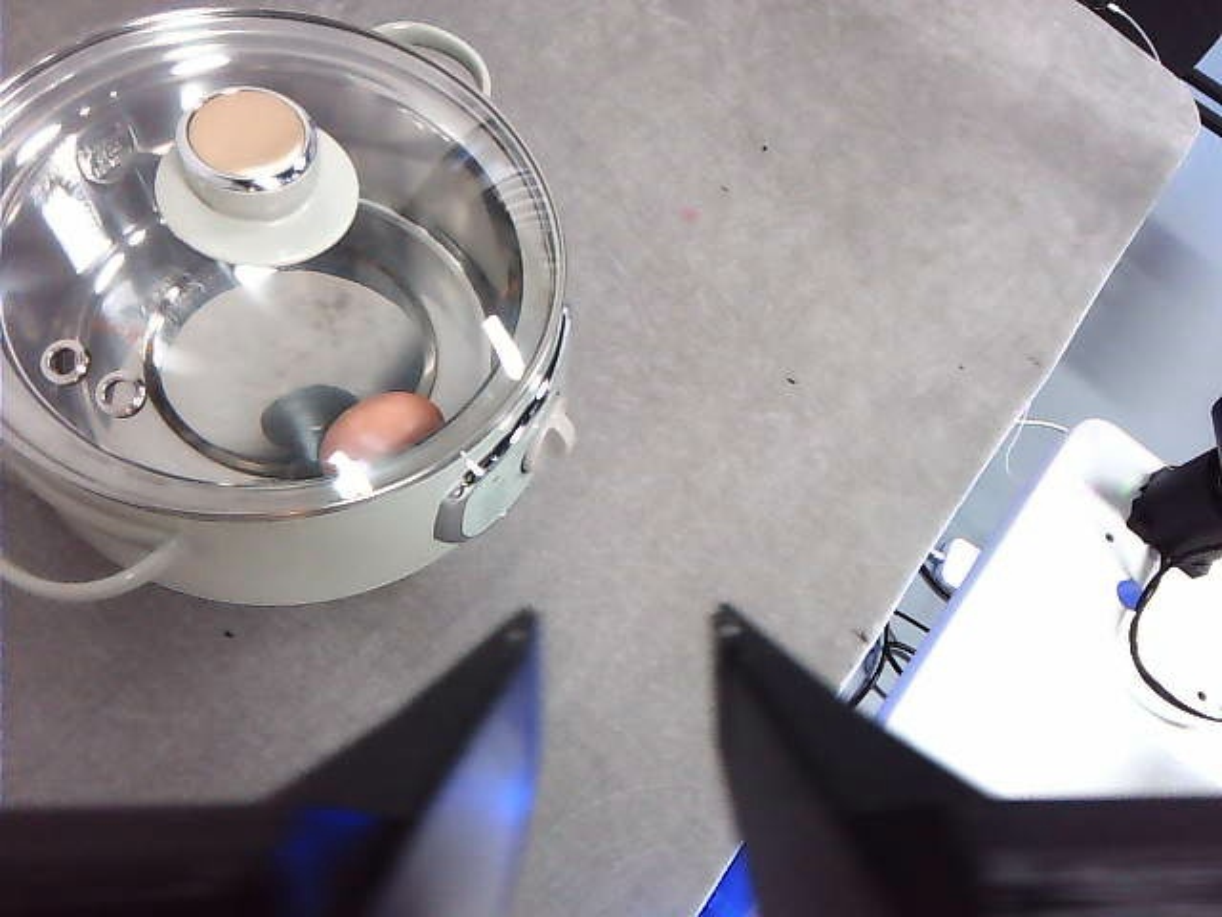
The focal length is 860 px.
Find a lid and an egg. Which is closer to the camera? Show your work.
Lid: at (281, 258), depth: about 31.5 cm
Egg: at (388, 421), depth: about 38.3 cm
Depths: 31.5 < 38.3
Answer: lid
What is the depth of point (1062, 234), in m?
0.646
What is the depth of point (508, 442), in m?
0.359
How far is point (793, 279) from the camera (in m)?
0.576
